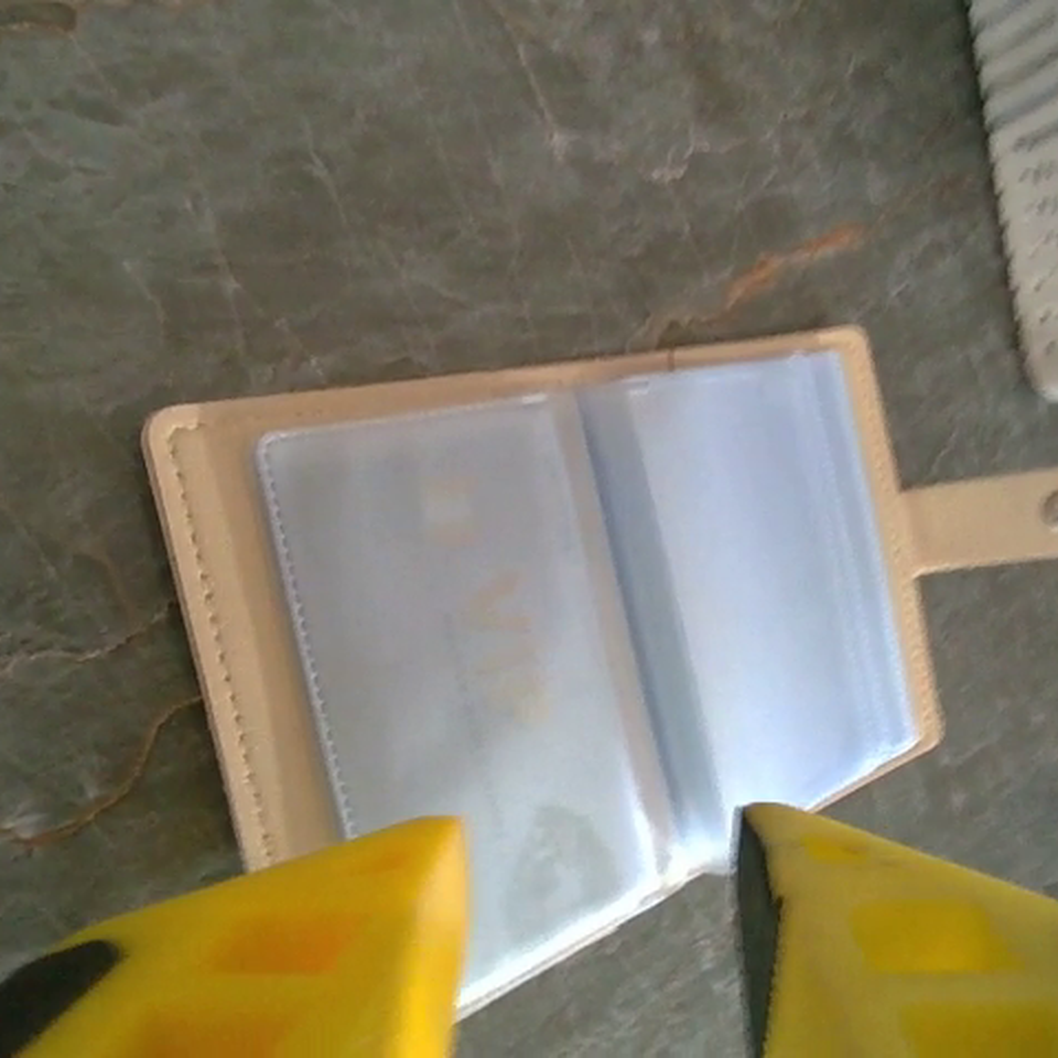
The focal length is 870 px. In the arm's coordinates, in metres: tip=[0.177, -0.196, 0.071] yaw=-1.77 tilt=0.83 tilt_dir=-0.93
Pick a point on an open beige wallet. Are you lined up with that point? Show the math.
Open beige wallet: at (558, 640)
Spot straight below the gripper: (414, 791)
Gap right in the picture ≈ 0.026 m
Gap up in the picture ≈ 0.024 m
Picture right, in the arm's axes = (cos(yaw), sin(yaw)) = (cos(-1.77), sin(-1.77)) = (-0.198, -0.980)
Picture up, in the arm's axes = (-sin(yaw), cos(yaw)) = (0.980, -0.198)
Move = gap right · picture right + gap up · picture up = 0.026 · (-0.198, -0.980) + 0.024 · (0.980, -0.198) = (0.018, -0.030) m
New position = tip + move = (0.177, -0.196) + (0.018, -0.030) = (0.195, -0.226) m
Length of the move = √(0.018² + (-0.030)²) = 0.035 m
Lined up (within 0.02 m)? 0.035 ≥ 0.02, so no
